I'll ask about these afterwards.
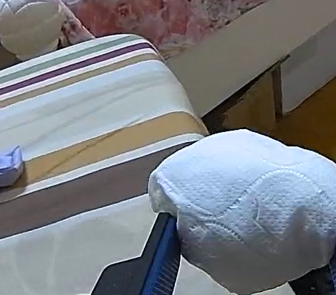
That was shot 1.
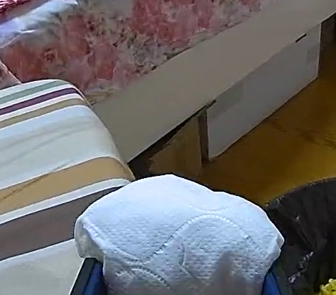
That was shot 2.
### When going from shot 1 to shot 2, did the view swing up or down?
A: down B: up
B

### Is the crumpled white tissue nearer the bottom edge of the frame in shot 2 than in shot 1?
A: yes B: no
A

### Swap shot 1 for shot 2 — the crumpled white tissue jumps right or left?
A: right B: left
B

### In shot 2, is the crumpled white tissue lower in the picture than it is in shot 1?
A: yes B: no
A

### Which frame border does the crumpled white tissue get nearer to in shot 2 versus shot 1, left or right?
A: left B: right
A

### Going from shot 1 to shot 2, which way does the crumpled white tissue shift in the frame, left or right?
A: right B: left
B

